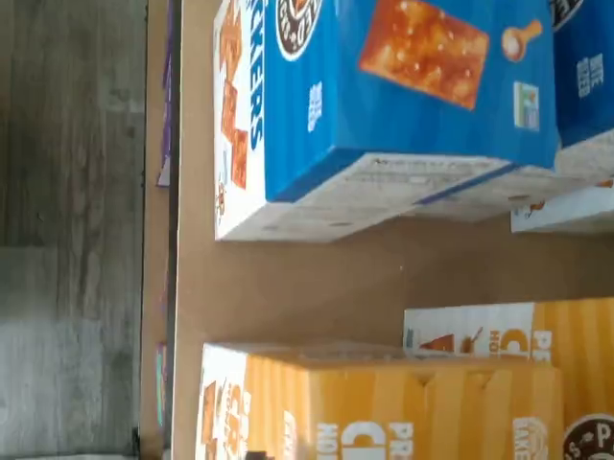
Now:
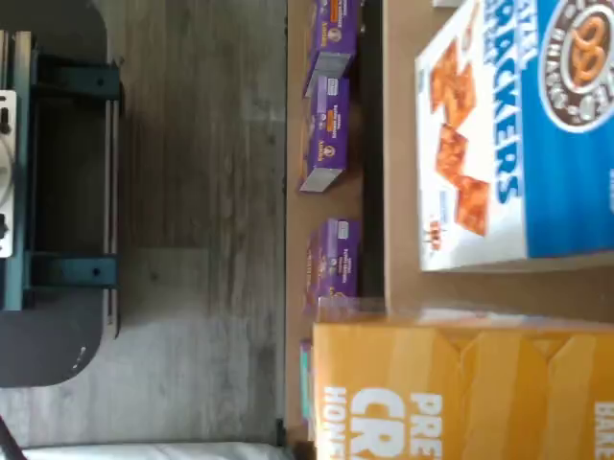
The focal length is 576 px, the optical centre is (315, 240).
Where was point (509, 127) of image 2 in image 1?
[258, 68]
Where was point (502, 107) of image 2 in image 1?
[254, 49]
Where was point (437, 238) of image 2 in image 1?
[222, 201]
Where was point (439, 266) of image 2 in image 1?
[224, 232]
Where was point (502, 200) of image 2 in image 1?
[253, 146]
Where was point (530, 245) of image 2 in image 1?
[266, 185]
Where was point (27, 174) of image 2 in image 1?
out of view
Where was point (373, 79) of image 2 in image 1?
[176, 41]
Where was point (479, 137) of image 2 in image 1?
[243, 86]
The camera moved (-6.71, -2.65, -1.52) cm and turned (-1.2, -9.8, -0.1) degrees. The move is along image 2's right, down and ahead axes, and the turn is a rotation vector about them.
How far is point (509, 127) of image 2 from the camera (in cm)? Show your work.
Same point in image 1: (258, 68)
Lens distortion: small
With the camera's turn undone = (258, 68) rotated by (1.2, 9.8, 0.1) degrees = (357, 55)
Disparity in x = 357 - 509 = -152 px
Pixels from centre = 357 - 315 = 42 px
Depth = (focal length × move right - pixels from centre × move ahead) / disparity = (576 × (-6.71) - 42 × (-1.52)) / (-152) = (-3864.96 - (-63.84)) / (-152) = -3801.12 / (-152) = 25.0 cm
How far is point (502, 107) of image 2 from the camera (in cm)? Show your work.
Same point in image 1: (254, 49)
Lens distortion: small
With the camera's turn undone = (254, 49) rotated by (1.2, 9.8, 0.1) degrees = (353, 36)
Disparity in x = 353 - 502 = -149 px
Pixels from centre = 353 - 315 = 38 px
Depth = (focal length × move right - pixels from centre × move ahead) / disparity = (576 × (-6.71) - 38 × (-1.52)) / (-149) = (-3864.96 - (-57.76)) / (-149) = -3807.2 / (-149) = 25.6 cm
